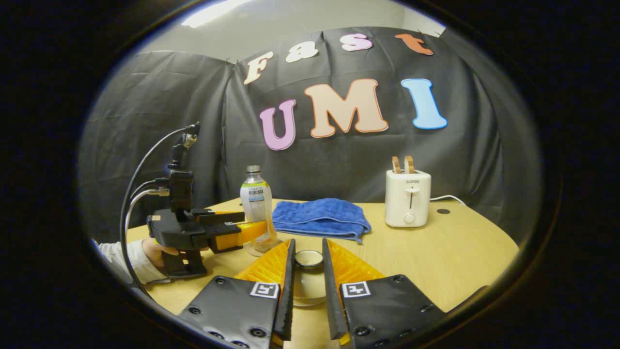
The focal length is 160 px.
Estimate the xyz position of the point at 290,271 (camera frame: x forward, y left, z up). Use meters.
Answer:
(0.089, 0.014, -0.073)

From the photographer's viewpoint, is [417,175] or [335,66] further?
[335,66]

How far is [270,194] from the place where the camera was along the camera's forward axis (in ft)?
1.015

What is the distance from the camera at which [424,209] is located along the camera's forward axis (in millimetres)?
335

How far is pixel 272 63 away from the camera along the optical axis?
0.797 m

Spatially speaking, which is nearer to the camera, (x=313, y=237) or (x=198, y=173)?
(x=313, y=237)

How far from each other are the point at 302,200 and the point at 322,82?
73.6 cm

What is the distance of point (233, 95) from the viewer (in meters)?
0.962

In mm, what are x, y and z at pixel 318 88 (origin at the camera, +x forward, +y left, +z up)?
(692, -37, 535)

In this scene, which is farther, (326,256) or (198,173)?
(198,173)

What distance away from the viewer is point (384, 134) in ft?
2.051

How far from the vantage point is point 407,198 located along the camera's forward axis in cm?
35.2

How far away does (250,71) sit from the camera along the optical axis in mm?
893

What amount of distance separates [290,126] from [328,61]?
1.633 ft

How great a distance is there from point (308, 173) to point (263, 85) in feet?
2.482

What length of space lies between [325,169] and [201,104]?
44.13 inches

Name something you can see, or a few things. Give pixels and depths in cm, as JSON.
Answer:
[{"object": "lid", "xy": [308, 259], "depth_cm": 11.8}, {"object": "toaster", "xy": [408, 198], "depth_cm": 35.1}]

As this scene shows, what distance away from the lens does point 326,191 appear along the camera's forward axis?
0.783m
